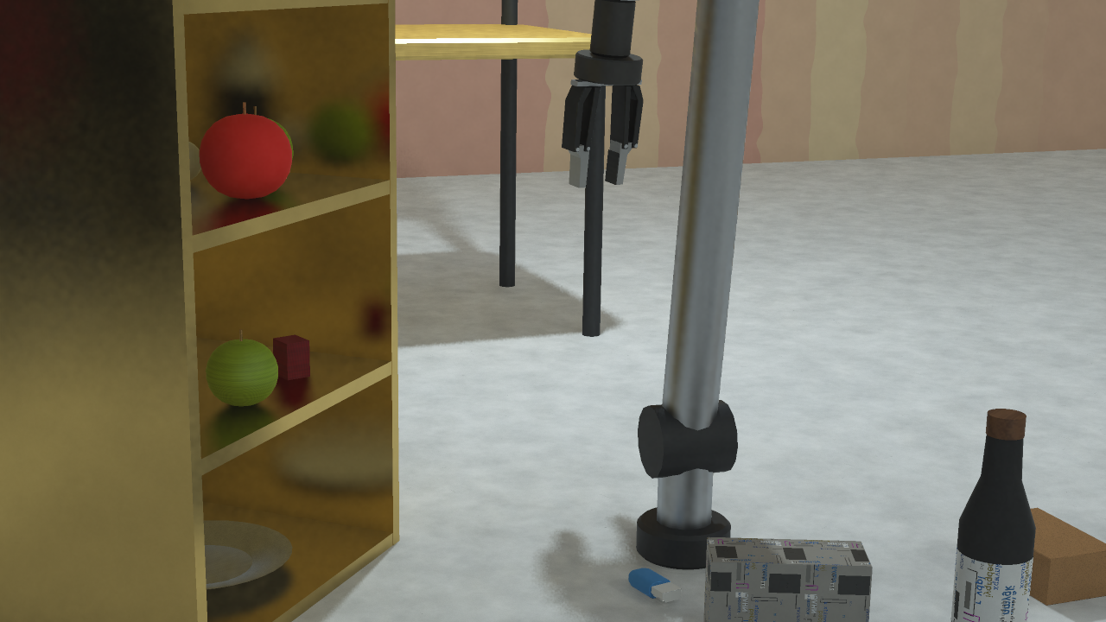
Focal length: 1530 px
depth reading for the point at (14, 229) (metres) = 1.20
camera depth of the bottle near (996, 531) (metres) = 1.21
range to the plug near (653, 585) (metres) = 1.42
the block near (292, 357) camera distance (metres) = 1.42
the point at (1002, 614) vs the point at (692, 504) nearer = point at (1002, 614)
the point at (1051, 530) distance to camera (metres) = 1.48
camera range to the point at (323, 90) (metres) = 1.46
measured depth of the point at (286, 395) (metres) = 1.38
